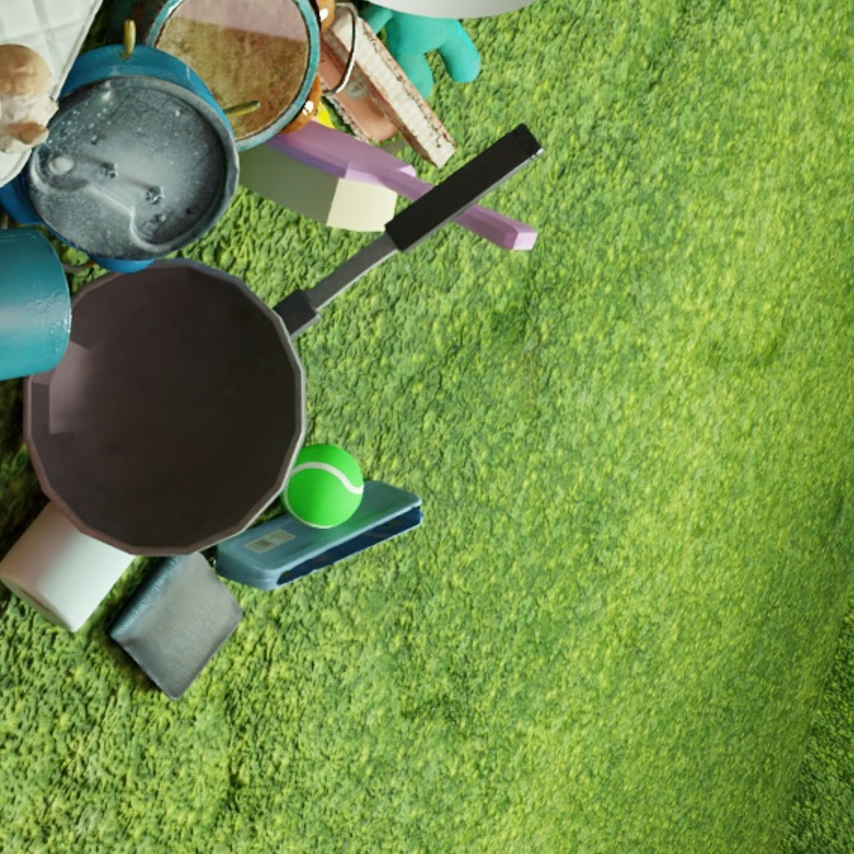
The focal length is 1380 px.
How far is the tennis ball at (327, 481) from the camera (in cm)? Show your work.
Edge pixels: (322, 444), (322, 529)
True size across the line of sight: about 6.6 cm
Apparent size = 529 - 444 = 85 px
Depth = focal length * true size / apparent size = 1380 * 6.6 / 85 = 107.2 cm
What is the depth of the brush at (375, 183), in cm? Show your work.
Edge pixels: (267, 141), (522, 251)
True size across the line of sight: about 17.5 cm
Apparent size = sqrt((522 - 267)^2 + (251 - 141)^2) = 278 px
Depth = focal length * true size / apparent size = 1380 * 17.5 / 278 = 86.9 cm
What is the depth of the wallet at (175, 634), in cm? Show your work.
Edge pixels: (214, 570), (137, 665)
True size across the line of sight: about 9.0 cm
Apparent size = sqrt((214 - 137)^2 + (665 - 570)^2) = 122 px
Depth = focal length * true size / apparent size = 1380 * 9.0 / 122 = 101.8 cm
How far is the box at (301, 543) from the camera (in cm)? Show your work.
Edge pixels: (222, 577), (413, 493)
True size across the line of sight: about 16.5 cm
Apparent size = sqrt((413 - 222)^2 + (577 - 493)^2) = 209 px
Depth = focal length * true size / apparent size = 1380 * 16.5 / 209 = 108.9 cm
